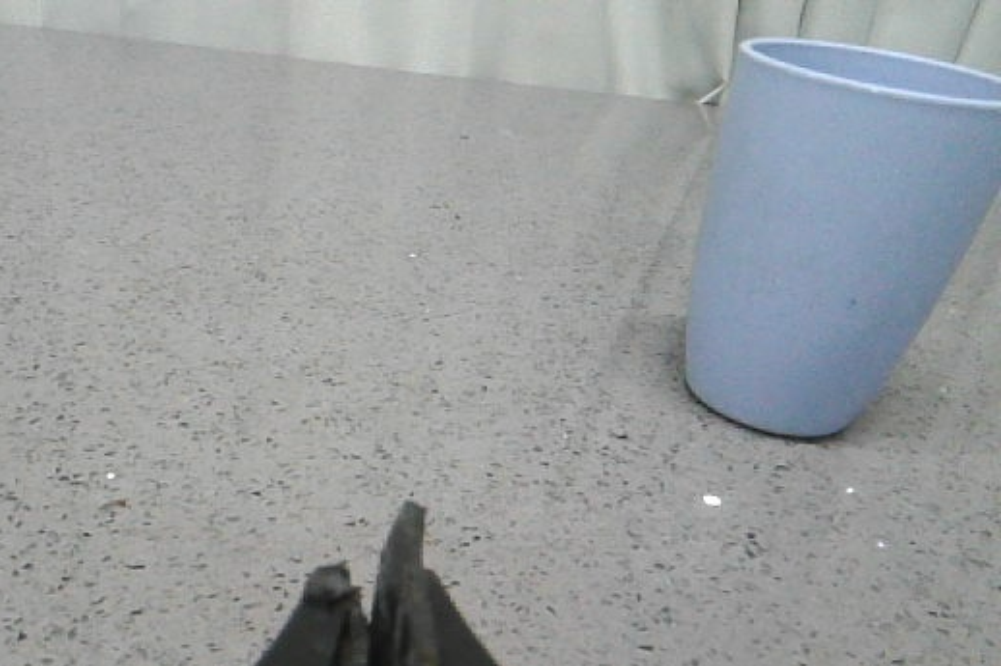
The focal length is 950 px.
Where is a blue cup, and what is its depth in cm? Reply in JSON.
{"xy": [857, 165], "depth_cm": 24.2}
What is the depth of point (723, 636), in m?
0.213
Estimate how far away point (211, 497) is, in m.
0.236
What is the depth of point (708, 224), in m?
0.290
